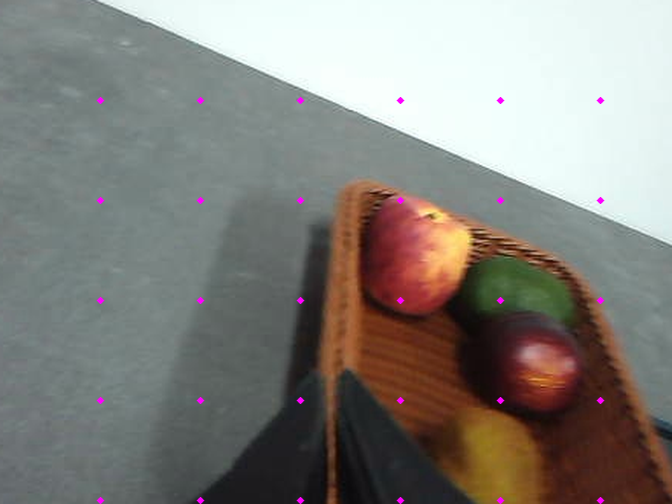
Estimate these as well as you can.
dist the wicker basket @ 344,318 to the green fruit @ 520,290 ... 15.5 centimetres.
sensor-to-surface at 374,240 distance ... 43.6 centimetres.
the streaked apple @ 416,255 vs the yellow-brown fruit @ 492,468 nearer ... The yellow-brown fruit.
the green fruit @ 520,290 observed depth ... 45.5 centimetres.
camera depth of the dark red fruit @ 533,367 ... 39.8 centimetres.
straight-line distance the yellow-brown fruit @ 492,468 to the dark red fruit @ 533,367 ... 10.0 centimetres.
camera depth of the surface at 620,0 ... 69.5 centimetres.
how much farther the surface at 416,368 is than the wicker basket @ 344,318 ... 7.2 centimetres.
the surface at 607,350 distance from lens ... 43.3 centimetres.
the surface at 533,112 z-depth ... 76.2 centimetres.
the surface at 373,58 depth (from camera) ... 72.7 centimetres.
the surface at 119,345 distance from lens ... 35.1 centimetres.
